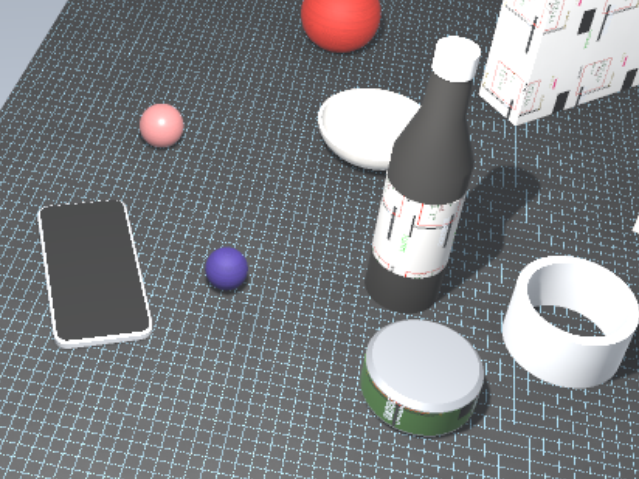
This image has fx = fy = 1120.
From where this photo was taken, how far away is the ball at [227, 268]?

86.3 cm.

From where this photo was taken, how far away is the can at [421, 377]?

80.2 cm.

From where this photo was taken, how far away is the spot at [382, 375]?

79.8 cm.

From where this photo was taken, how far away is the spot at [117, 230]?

90.8 cm.

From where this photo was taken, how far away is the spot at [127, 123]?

102.3 cm.

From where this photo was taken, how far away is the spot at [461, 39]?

76.6 cm.

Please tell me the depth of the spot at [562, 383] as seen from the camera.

85.8 cm.

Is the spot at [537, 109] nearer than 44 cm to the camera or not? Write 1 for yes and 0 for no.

0

